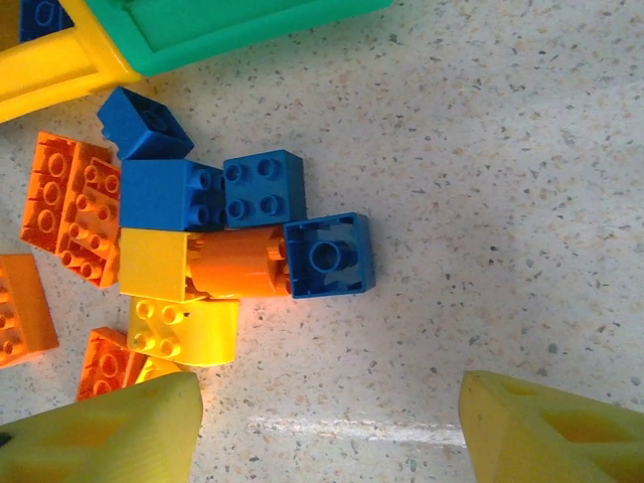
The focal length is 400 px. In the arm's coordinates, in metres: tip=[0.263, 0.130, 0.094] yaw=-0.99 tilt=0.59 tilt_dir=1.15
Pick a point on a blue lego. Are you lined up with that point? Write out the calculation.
Blue lego: pixel (265, 183)
Going straight down, the gripper lands at: (395, 329)
Error right in the picture: about -0.051 m
Error up in the picture: about 0.064 m
Picture right, in the arm's axes = (cos(yaw), sin(yaw)) = (cos(-0.99), sin(-0.99)) = (0.549, -0.836)
Picture up, in the arm's axes = (-sin(yaw), cos(yaw)) = (0.836, 0.549)
Move = error right * picture right + error up * picture up = -0.051 * (0.549, -0.836) + 0.064 * (0.836, 0.549) = (0.026, 0.078) m
Target = tip + move = (0.263, 0.130) + (0.026, 0.078) = (0.289, 0.208) m
Length of the move = sqrt(0.026^2 + 0.078^2) = 0.082 m
Lined up (within 0.02 m)? 0.082 >= 0.02, so no
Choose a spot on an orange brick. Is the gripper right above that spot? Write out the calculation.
Orange brick: pixel (27, 332)
Going straight down, the gripper lands at: (395, 329)
Error right in the picture: about -0.215 m
Error up in the picture: about -0.011 m
Picture right, in the arm's axes = (cos(yaw), sin(yaw)) = (cos(-0.99), sin(-0.99)) = (0.549, -0.836)
Picture up, in the arm's axes = (-sin(yaw), cos(yaw)) = (0.836, 0.549)
Move = error right * picture right + error up * picture up = -0.215 * (0.549, -0.836) + (-0.011) * (0.836, 0.549) = (-0.127, 0.174) m
Target = tip + move = (0.263, 0.130) + (-0.127, 0.174) = (0.136, 0.304) m
Length of the move = sqrt((-0.127)^2 + 0.174^2) = 0.215 m
Lined up (within 0.02 m)? 0.215 >= 0.02, so no
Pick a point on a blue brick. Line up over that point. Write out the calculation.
Blue brick: pixel (139, 125)
Going straight down, the gripper lands at: (395, 329)
Error right in the picture: about -0.110 m
Error up in the picture: about 0.094 m
Picture right, in the arm's axes = (cos(yaw), sin(yaw)) = (cos(-0.99), sin(-0.99)) = (0.549, -0.836)
Picture up, in the arm's axes = (-sin(yaw), cos(yaw)) = (0.836, 0.549)
Move = error right * picture right + error up * picture up = -0.110 * (0.549, -0.836) + 0.094 * (0.836, 0.549) = (0.018, 0.144) m
Target = tip + move = (0.263, 0.130) + (0.018, 0.144) = (0.281, 0.274) m
Length of the move = sqrt(0.018^2 + 0.144^2) = 0.145 m
Lined up to begin with (within 0.02 m)? 0.145 >= 0.02, so no
